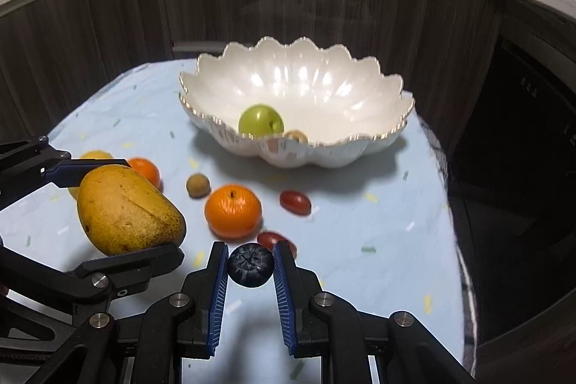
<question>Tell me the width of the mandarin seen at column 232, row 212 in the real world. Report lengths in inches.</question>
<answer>approx. 2 in</answer>
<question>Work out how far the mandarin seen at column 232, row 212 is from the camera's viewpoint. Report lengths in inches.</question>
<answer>approx. 8 in</answer>
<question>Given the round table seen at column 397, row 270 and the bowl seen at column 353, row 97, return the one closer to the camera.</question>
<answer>the round table</answer>
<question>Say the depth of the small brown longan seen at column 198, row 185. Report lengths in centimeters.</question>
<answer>approx. 25 cm</answer>
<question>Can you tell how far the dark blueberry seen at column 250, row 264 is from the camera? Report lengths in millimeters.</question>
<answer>approx. 112 mm</answer>
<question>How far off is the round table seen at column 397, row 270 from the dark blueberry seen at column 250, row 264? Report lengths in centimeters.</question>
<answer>approx. 15 cm</answer>
